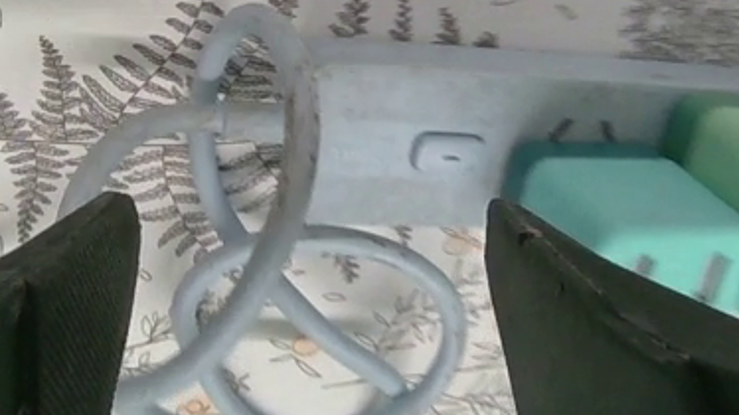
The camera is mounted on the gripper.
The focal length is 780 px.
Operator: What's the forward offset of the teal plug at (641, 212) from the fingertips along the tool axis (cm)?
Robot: roughly 0.9 centimeters
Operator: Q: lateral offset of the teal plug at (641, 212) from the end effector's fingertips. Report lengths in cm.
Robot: 7.1 centimeters right
